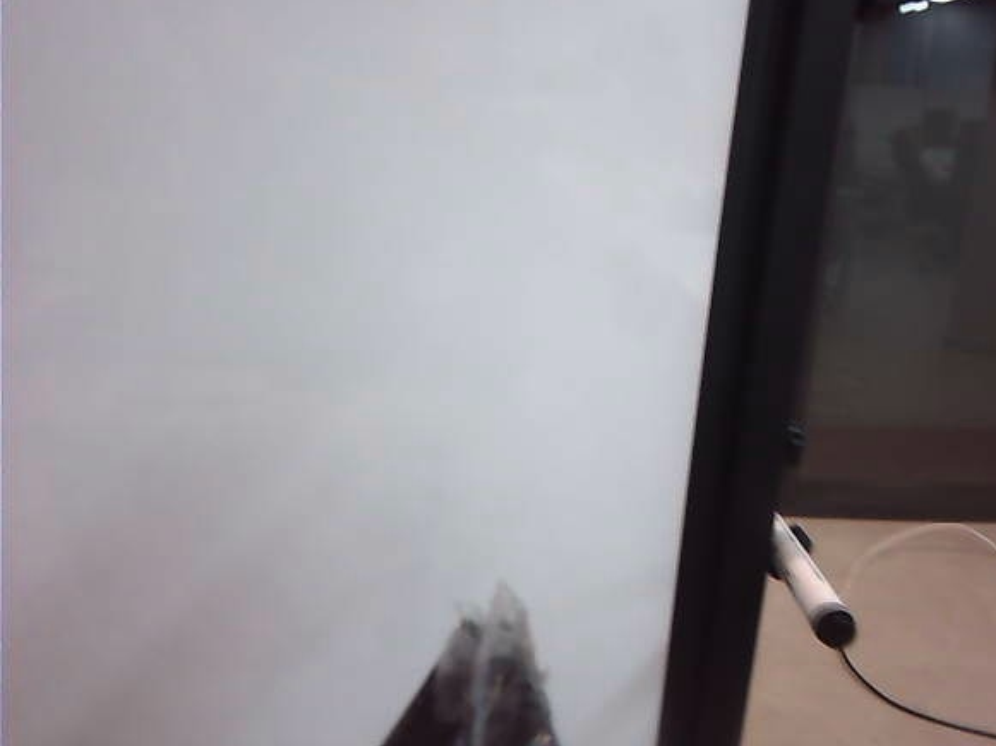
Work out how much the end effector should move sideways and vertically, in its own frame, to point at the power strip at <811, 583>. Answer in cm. Right by 10.5 centimeters / down by 16.1 centimeters
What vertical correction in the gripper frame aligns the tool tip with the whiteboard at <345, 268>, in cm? Down by 5.7 centimeters
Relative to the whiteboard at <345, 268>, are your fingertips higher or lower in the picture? Lower
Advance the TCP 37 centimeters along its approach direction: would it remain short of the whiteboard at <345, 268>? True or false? False
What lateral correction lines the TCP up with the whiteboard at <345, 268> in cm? Left by 7.9 centimeters
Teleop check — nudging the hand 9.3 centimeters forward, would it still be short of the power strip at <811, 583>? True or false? True
